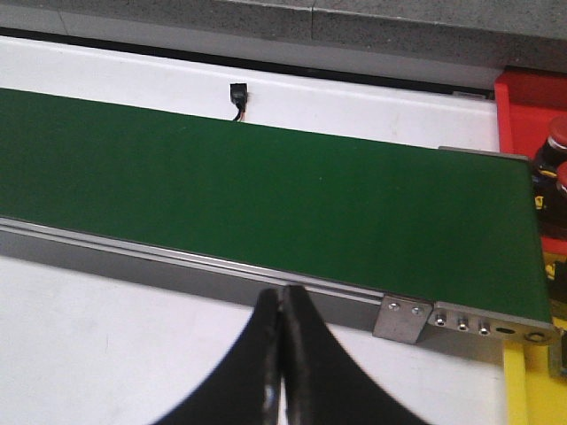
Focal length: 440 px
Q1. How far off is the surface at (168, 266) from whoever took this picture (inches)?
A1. 13.6 in

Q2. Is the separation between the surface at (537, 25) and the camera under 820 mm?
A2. Yes

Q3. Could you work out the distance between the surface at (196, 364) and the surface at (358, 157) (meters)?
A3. 0.218 m

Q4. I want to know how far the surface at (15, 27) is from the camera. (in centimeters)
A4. 65.6 cm

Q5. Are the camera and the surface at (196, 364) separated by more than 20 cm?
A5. Yes

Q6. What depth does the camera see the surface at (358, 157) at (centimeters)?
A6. 38.2 cm

